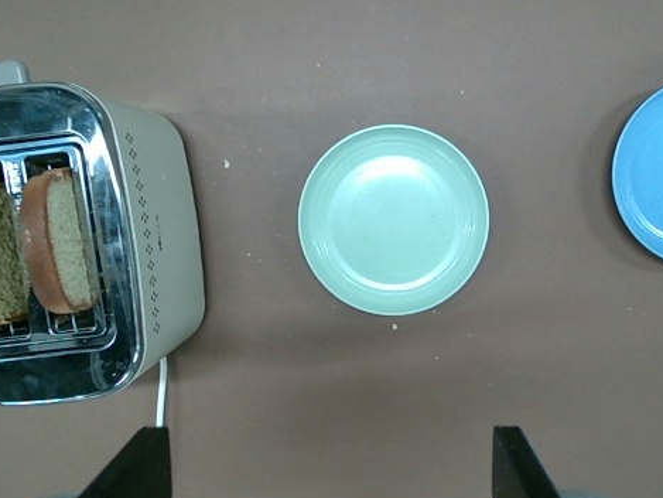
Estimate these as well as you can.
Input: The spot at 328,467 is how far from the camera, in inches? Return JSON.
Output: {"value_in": 24.6}
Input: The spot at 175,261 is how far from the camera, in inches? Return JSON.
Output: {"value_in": 20.4}
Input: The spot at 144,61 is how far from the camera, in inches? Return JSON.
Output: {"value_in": 23.3}
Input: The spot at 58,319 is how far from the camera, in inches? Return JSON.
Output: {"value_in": 17.5}
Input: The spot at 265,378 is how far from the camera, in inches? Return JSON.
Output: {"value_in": 24.4}
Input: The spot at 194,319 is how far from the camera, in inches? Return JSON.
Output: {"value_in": 22.6}
